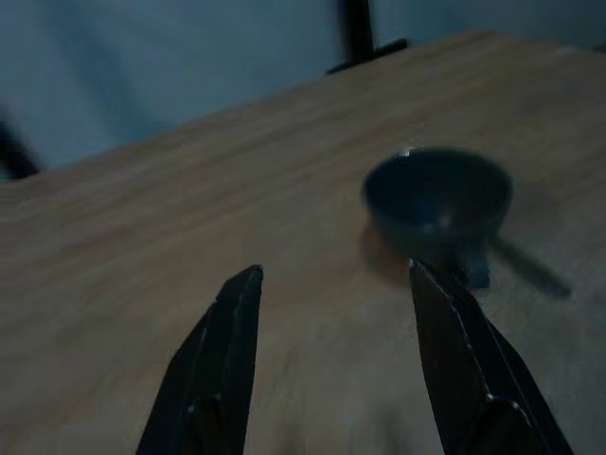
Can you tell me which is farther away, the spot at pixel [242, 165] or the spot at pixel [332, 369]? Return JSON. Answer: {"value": "spot at pixel [242, 165]"}
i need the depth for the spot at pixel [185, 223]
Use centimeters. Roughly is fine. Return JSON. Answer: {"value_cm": 38}
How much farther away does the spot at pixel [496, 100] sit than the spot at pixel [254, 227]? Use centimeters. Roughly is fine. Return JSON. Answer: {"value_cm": 10}
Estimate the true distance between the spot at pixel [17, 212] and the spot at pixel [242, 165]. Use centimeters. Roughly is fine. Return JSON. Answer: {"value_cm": 27}
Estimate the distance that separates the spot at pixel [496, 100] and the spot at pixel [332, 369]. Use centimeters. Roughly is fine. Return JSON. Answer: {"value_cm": 39}
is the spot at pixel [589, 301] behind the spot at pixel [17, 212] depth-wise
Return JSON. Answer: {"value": false}
